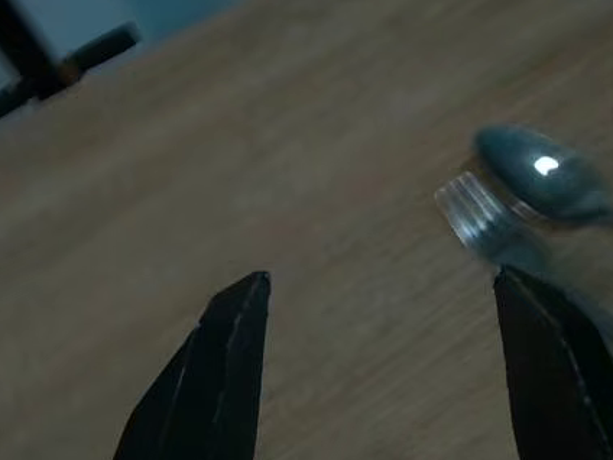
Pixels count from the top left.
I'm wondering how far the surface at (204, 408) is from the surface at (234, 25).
They're about 37.7 cm apart.
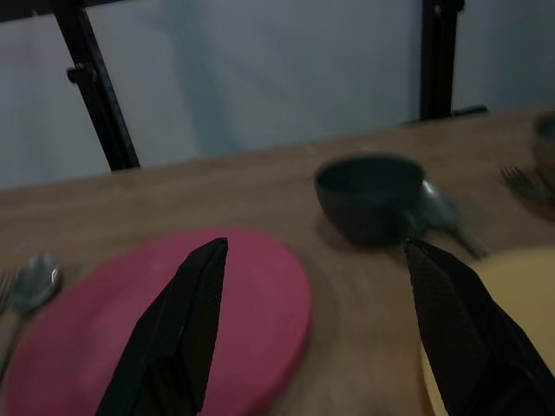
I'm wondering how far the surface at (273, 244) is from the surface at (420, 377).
They're about 14.9 cm apart.
